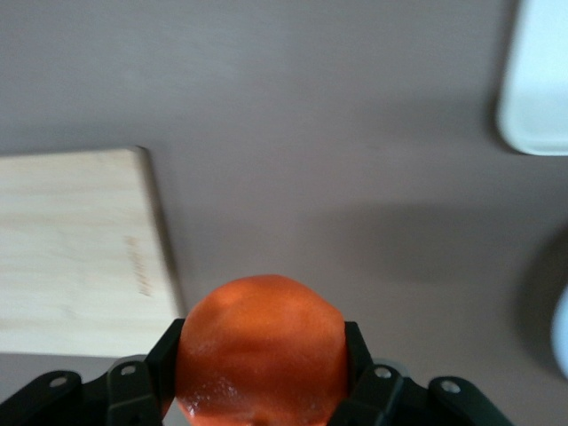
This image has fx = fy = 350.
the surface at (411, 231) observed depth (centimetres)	31
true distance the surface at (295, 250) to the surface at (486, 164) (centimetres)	18
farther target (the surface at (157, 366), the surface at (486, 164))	surface at (486, 164)
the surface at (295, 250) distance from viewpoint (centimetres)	33
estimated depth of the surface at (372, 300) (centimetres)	34
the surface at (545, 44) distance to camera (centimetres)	25
